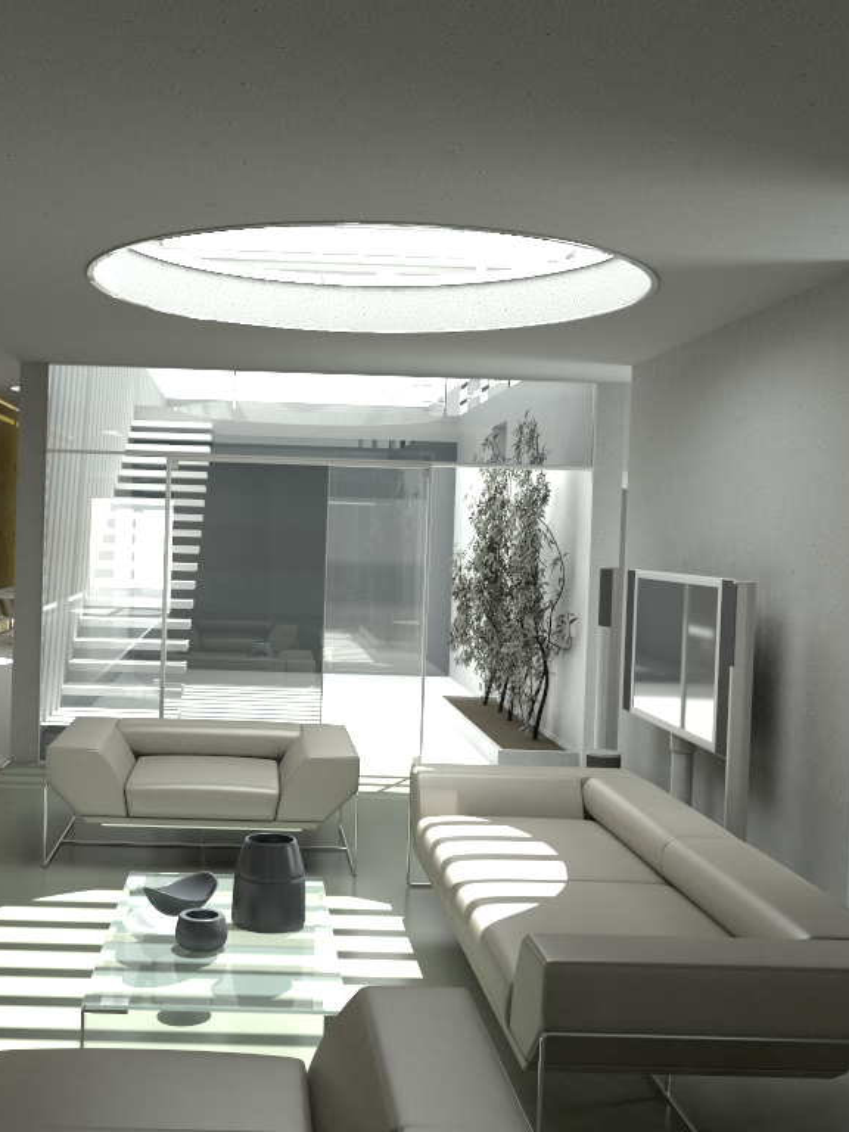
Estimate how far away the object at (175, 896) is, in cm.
479.9
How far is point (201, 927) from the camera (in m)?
4.360
